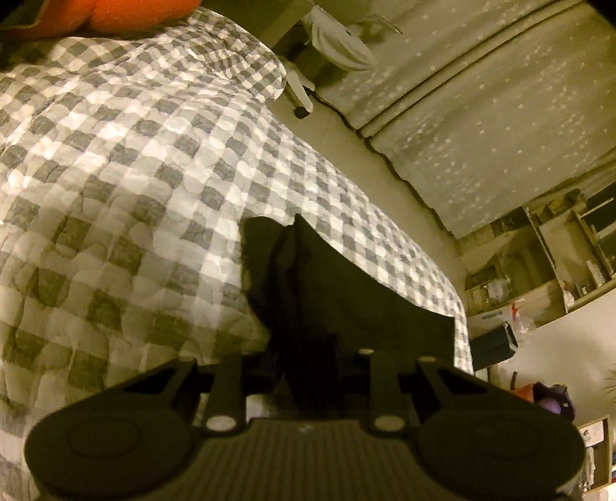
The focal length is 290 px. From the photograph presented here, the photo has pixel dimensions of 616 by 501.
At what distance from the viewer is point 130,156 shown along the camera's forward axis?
14.4 cm

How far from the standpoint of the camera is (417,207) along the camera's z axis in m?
1.849

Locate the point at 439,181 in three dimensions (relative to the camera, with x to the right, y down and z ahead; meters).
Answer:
(0.932, -0.628, 1.766)

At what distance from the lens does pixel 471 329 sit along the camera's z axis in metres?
1.593

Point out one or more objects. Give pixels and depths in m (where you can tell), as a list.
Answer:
- grey-and-white checked quilt (127, 162): 0.142 m
- dark garment (346, 292): 0.180 m
- orange-red cushion (127, 15)
- star-dotted curtain (481, 115): 1.343 m

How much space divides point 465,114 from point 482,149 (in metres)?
0.276

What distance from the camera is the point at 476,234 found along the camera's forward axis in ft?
6.668

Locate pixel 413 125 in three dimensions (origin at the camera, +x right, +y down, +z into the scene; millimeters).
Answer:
(667, -900, 1519)

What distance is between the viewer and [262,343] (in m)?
0.169

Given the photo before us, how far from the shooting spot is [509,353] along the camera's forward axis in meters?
1.173

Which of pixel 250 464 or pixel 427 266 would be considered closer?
pixel 250 464

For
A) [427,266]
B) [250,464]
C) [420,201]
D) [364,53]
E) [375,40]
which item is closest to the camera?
[250,464]

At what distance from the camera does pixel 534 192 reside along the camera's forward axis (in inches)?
63.52

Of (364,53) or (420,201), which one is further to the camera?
(420,201)

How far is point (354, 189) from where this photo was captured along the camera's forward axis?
0.357m

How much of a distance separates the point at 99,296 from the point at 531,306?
212.4 centimetres

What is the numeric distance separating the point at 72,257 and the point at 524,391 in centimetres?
184.4

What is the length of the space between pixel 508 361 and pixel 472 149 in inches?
56.74
